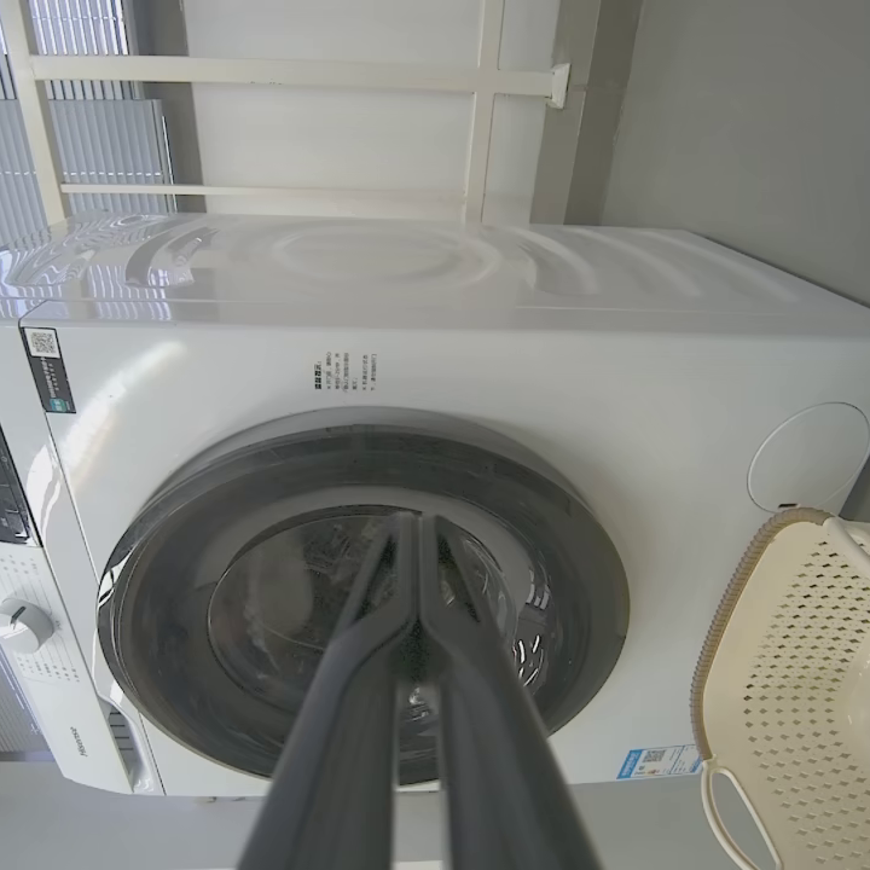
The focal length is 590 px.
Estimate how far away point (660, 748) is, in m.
0.67
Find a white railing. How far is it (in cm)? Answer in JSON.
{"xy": [477, 80], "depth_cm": 94.7}
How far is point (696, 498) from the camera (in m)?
0.48
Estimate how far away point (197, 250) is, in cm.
55.8
